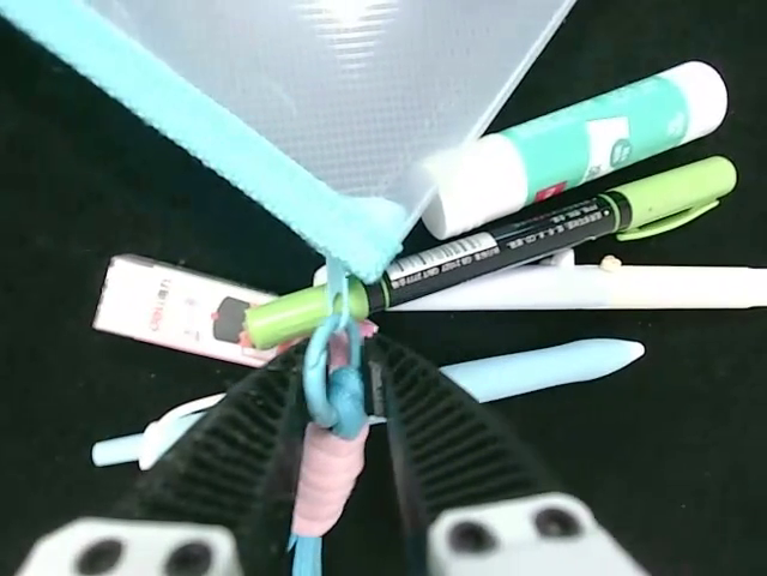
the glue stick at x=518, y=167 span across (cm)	1.9
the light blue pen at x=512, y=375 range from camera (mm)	149
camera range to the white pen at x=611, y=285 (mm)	151
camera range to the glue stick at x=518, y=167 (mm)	133
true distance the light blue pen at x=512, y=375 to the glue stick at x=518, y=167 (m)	0.056
